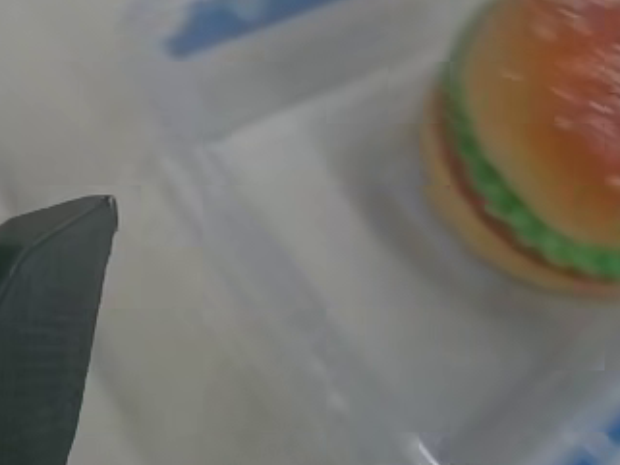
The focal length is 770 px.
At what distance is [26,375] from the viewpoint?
0.074 meters

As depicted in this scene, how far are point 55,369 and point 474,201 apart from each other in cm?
13.7

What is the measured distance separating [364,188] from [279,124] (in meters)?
0.032

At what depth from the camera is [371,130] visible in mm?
237

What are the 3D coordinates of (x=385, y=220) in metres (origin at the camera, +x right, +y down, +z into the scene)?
(0.022, -0.004, 0.226)

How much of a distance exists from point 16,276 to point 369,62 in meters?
0.189

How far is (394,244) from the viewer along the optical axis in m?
0.224

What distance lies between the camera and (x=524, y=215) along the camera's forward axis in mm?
190

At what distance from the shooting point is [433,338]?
21.4 centimetres

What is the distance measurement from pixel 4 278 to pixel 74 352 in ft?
0.060

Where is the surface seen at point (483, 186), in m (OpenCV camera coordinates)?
(0.044, -0.012, 0.194)

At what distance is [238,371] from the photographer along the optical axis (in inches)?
7.90

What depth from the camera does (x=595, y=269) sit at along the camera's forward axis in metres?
0.189

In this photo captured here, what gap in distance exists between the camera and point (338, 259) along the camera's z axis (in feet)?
0.717

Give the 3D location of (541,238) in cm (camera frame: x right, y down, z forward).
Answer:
(5.8, 0.1, 19.0)

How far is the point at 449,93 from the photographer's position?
0.201m
